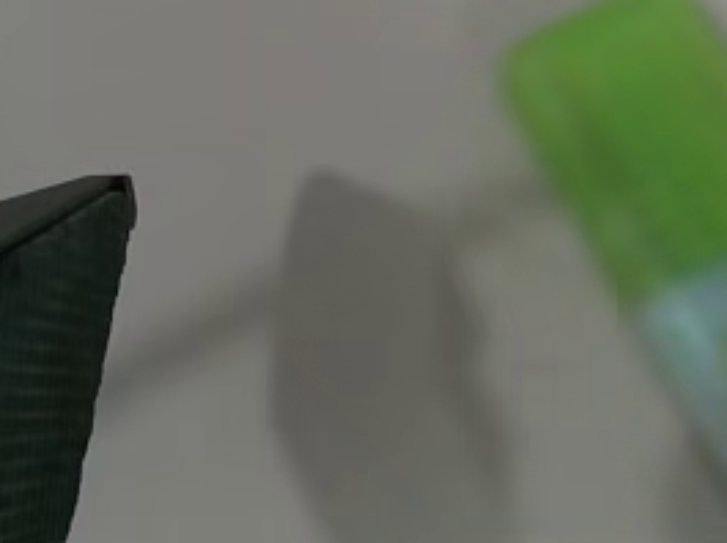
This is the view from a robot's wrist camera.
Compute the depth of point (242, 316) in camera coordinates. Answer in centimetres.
It's about 12.8 centimeters away.

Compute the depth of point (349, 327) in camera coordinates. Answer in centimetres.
It's about 12.5 centimeters away.

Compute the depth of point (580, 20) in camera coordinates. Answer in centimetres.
It's about 12.2 centimeters away.

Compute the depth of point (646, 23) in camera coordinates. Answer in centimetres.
It's about 12.0 centimeters away.

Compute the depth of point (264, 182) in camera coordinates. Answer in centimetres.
It's about 12.9 centimeters away.

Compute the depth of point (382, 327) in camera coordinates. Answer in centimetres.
It's about 12.5 centimeters away.

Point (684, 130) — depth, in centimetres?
I'd estimate 11.8 centimeters.

